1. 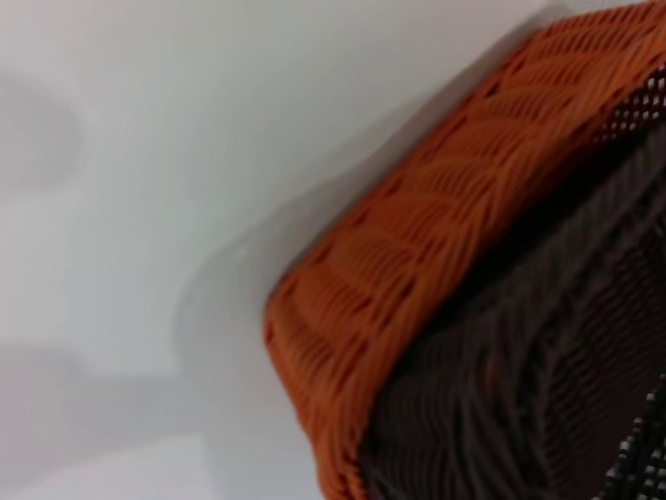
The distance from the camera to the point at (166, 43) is 26 cm.
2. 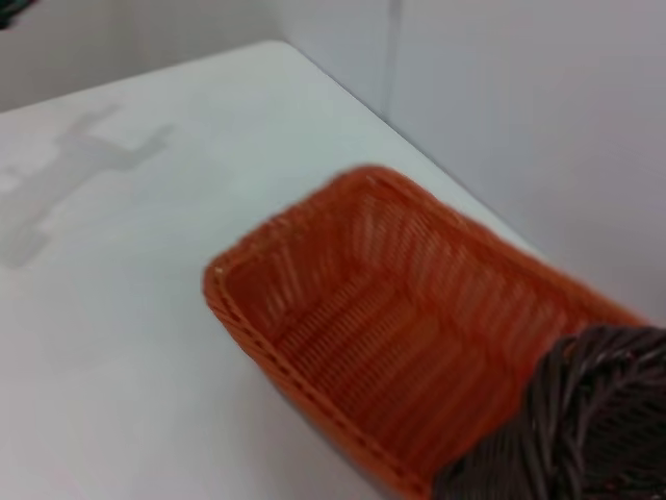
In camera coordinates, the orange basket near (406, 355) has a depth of 54 cm.
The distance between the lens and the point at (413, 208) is 56 cm.
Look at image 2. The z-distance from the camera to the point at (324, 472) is 46 cm.
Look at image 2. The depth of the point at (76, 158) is 68 cm.
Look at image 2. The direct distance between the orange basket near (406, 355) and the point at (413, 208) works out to 13 cm.
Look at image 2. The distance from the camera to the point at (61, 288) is 56 cm.
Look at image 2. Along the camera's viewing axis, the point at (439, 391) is 51 cm out.
